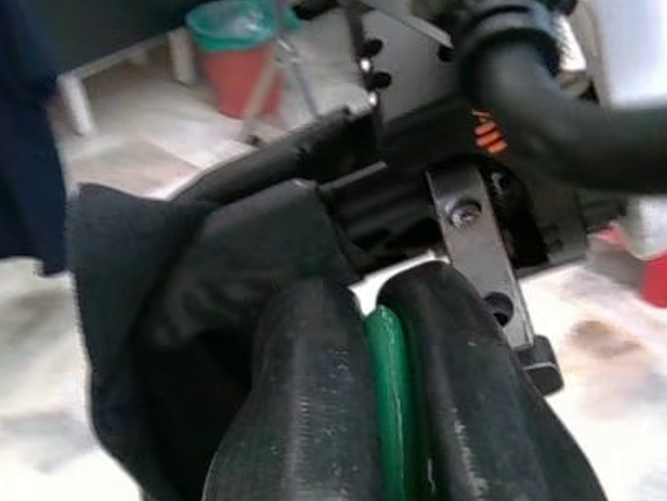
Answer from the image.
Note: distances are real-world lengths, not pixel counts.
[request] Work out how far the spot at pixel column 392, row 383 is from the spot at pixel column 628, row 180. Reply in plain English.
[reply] As the crow flies, the spot at pixel column 392, row 383 to the spot at pixel column 628, row 180 is 1.4in.
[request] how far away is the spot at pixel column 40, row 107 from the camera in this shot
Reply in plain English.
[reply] Along the camera's viewing axis, the spot at pixel column 40, row 107 is 39.8in out.
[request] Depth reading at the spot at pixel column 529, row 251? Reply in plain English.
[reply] From the lens, the spot at pixel column 529, row 251 is about 5.5in away.
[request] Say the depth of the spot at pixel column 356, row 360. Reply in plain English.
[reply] Along the camera's viewing axis, the spot at pixel column 356, row 360 is 2.8in out.
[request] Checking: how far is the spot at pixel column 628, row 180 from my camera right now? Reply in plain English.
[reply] The depth of the spot at pixel column 628, row 180 is 3.0in.
